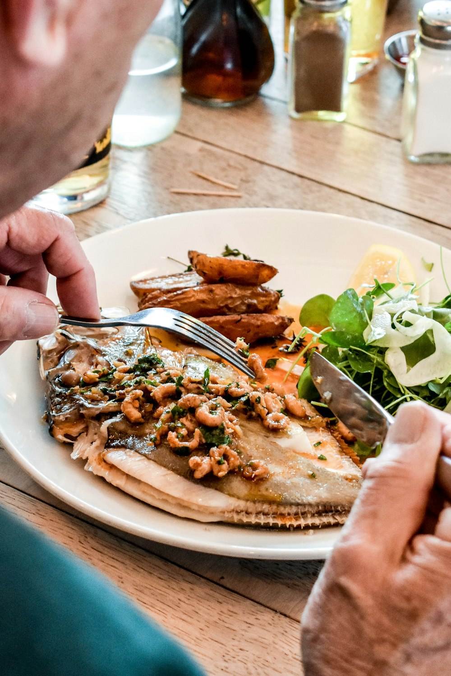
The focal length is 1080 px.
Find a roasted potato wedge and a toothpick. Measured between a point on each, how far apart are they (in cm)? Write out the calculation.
Roasted potato wedge: at (216, 300), depth ≈ 70.3 cm
Toothpick: at (204, 193), depth ≈ 83.0 cm
Offset in the image plane ≈ 8.8 cm
Depth offset = 83.0 - 70.3 = 12.7 cm
Straight-line distance = √(offset in the image plane² + depth offset²) = √(8.8² + 12.7²) = 15.5 cm
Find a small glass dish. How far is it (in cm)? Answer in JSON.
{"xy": [400, 49], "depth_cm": 96.9}
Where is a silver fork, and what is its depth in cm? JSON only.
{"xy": [177, 328], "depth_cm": 64.2}
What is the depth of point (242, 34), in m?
0.877
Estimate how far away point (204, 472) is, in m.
0.570
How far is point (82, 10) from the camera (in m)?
0.349
